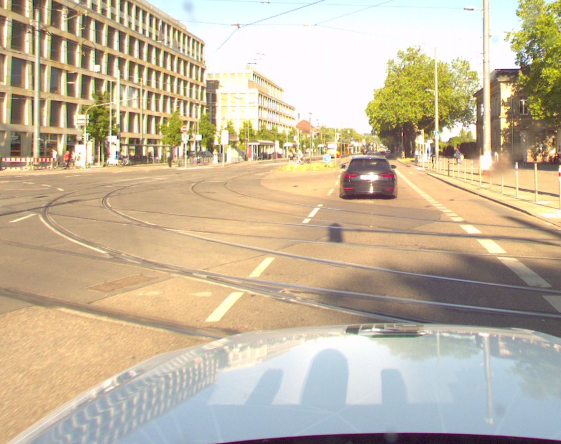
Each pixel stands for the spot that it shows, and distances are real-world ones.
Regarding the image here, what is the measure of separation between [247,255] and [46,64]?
5837 cm

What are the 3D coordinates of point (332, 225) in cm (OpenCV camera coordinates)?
(113, 7, 985)

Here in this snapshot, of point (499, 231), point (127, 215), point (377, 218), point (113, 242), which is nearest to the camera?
point (499, 231)

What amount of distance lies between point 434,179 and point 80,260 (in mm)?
22319

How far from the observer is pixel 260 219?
436 inches

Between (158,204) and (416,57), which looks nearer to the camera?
(158,204)

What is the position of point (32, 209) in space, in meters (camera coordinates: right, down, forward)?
(-6.66, -0.51, 15.21)

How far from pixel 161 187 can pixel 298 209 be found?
11549mm

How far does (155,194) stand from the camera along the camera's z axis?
1858 cm

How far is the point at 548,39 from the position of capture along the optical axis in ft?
132

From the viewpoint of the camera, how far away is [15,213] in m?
14.0

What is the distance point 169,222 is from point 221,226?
63.7 inches

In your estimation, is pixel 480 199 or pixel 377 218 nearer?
pixel 377 218

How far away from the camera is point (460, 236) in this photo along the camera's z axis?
7.92 m

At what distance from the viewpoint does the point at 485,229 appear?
847cm

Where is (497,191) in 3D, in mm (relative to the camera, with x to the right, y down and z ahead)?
(8027, -1025, 16552)

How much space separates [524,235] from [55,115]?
6075 cm

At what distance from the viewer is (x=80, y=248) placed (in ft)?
28.3

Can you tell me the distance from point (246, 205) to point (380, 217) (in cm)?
484

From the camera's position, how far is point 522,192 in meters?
15.6

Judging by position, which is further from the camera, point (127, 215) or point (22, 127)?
point (22, 127)

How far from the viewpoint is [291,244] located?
800cm

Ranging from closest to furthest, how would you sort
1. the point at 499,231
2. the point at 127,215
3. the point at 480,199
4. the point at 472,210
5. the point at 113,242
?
1. the point at 499,231
2. the point at 113,242
3. the point at 472,210
4. the point at 127,215
5. the point at 480,199
